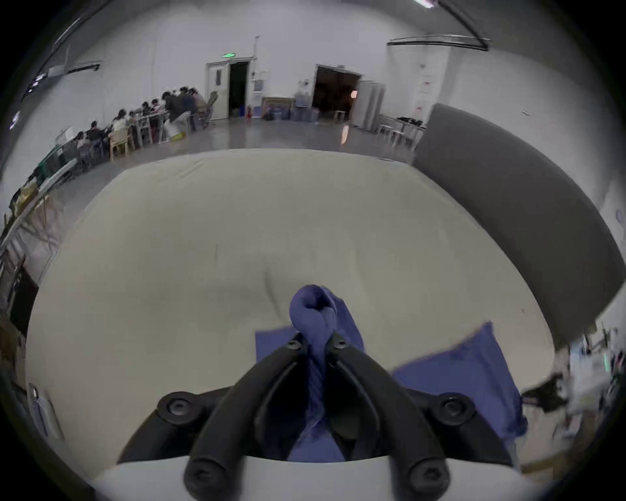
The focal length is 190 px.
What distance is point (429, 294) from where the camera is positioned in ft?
1.227

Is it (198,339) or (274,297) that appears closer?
(198,339)

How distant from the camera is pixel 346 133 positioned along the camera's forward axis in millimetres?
4317

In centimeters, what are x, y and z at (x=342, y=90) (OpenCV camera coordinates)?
(108.3, -590.5, 508.8)

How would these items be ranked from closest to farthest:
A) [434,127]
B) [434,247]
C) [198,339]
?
[198,339]
[434,247]
[434,127]

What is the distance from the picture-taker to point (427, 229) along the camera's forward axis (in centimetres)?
56.2

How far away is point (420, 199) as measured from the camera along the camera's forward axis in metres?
0.722

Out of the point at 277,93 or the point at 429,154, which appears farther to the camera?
the point at 277,93

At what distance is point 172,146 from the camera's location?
2.517 metres

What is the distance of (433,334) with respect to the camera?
304mm

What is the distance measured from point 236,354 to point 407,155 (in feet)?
16.234

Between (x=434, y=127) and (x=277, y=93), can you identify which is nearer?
(x=434, y=127)

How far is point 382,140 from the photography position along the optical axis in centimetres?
458.9

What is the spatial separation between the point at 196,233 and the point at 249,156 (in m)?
0.574

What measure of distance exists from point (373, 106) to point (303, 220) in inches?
255.40

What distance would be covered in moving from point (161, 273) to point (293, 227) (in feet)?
1.096

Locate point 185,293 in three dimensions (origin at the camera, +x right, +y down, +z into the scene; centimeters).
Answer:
(-24.5, 8.1, 29.6)

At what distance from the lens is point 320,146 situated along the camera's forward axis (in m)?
2.916

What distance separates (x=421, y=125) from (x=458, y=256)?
5741mm

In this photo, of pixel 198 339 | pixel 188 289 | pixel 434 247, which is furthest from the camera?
pixel 434 247

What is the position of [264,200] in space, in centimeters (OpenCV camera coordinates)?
(-14.6, -15.4, 53.5)

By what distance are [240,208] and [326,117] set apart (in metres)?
7.408

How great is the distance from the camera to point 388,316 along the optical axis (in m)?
0.326
